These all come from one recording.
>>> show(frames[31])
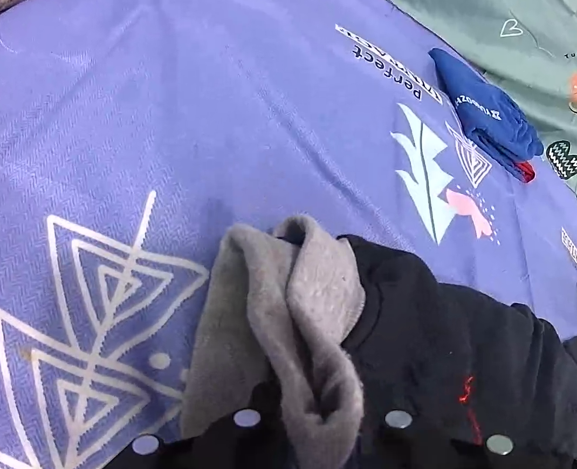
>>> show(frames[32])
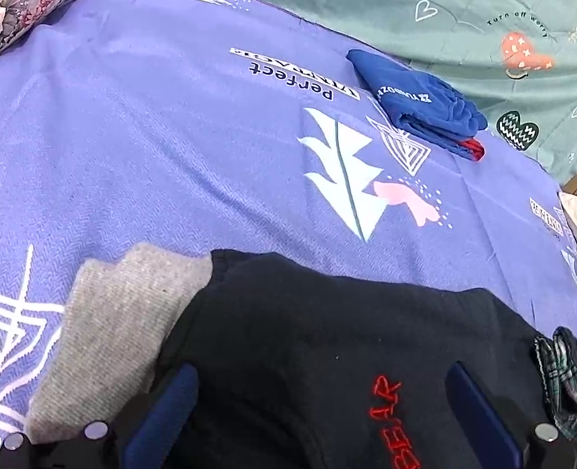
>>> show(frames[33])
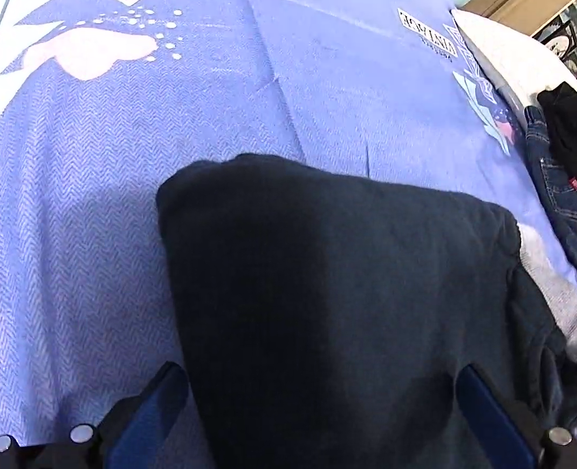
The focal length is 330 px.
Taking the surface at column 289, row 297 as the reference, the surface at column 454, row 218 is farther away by 4.6 centimetres.
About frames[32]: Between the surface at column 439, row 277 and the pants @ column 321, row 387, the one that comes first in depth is the pants @ column 321, row 387.
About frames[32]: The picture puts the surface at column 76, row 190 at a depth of 16.7 centimetres.
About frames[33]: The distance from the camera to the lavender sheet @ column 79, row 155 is 12.6 centimetres.
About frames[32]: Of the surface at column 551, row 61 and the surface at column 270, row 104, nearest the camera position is the surface at column 270, row 104.
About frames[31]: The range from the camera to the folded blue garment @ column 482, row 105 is 42.0 centimetres.
